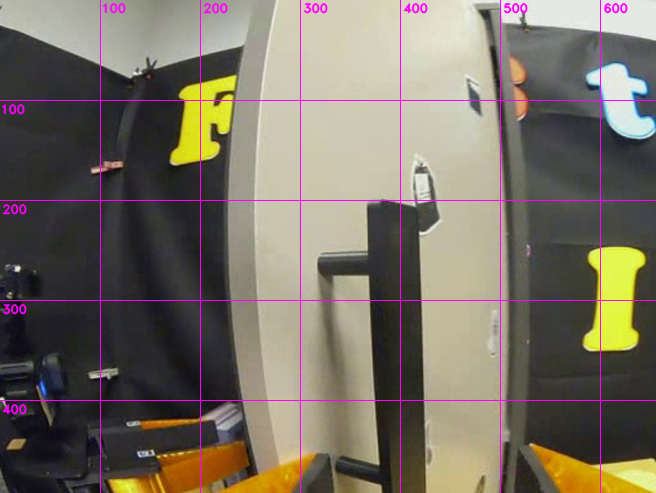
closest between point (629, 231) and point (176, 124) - point (629, 231)
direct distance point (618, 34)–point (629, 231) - 69 cm
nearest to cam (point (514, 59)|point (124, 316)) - point (514, 59)
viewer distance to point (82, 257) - 102 cm
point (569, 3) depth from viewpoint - 91 cm
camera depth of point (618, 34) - 80 cm
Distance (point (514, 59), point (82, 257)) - 134 cm
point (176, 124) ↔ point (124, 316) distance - 65 cm
